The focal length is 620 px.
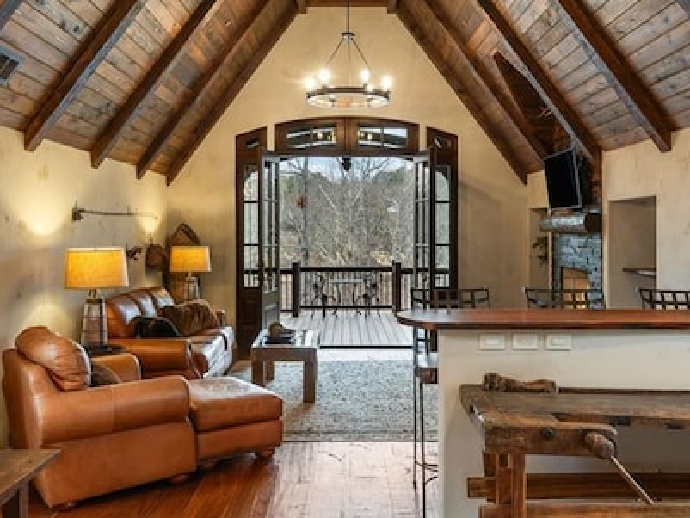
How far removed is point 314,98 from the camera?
5.32 m

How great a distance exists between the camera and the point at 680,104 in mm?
4142

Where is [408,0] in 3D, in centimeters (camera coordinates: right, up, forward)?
(72, 293, 686)

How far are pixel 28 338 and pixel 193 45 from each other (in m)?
3.25

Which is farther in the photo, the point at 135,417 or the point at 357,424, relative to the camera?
the point at 357,424

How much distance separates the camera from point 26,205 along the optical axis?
4.54 metres

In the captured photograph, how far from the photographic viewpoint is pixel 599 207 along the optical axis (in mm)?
5939

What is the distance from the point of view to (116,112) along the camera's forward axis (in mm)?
5411

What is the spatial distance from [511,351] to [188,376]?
2943 millimetres

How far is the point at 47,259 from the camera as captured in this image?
16.1 feet

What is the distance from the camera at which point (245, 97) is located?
767 cm

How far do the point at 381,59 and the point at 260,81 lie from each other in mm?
1531

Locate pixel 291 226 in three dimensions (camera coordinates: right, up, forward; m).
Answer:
(-1.06, 0.66, 12.24)

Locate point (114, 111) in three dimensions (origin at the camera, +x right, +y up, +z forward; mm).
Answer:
(-2024, 1304, 5367)

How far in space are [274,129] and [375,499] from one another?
529cm

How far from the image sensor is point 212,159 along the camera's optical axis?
7.77 meters

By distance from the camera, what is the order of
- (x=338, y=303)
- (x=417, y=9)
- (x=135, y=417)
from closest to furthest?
(x=135, y=417)
(x=417, y=9)
(x=338, y=303)

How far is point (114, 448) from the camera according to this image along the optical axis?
11.2 feet

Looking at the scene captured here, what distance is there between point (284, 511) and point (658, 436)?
1.95 meters

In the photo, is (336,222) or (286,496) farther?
(336,222)

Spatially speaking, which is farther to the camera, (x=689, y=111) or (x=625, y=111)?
(x=625, y=111)

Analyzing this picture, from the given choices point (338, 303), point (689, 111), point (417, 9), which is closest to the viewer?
point (689, 111)

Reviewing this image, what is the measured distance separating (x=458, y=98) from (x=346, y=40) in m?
1.58
